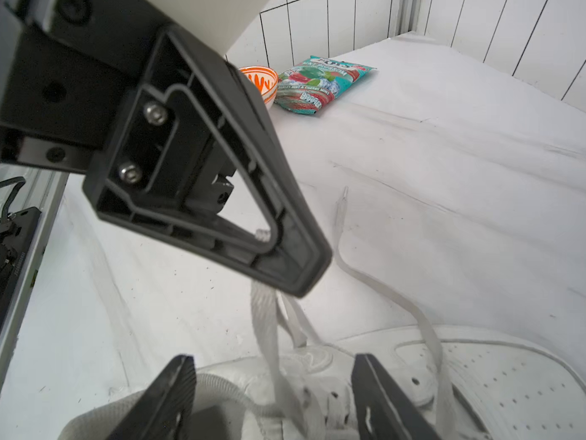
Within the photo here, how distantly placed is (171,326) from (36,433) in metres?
0.126

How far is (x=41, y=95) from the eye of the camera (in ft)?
0.251

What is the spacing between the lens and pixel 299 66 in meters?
0.497

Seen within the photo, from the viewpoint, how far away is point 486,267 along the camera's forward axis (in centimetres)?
27.0

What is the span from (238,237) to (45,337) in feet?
1.063

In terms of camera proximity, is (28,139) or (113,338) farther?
(113,338)

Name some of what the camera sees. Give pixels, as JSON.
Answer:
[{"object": "raised lace", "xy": [265, 327]}]

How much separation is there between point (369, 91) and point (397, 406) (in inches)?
18.77

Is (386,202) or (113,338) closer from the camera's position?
(113,338)

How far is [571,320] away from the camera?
0.237 meters

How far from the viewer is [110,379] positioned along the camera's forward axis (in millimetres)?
246

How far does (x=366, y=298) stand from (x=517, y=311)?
0.380ft

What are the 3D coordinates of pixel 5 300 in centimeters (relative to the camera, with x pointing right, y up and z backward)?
(-32.9, -8.6, -30.1)

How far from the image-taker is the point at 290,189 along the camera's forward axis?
0.258ft

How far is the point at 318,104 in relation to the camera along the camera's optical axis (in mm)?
440

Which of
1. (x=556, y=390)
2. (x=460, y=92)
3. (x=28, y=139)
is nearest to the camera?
(x=28, y=139)

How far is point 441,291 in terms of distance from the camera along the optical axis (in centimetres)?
26.1

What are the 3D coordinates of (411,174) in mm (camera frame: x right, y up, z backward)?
(141, 52, -349)
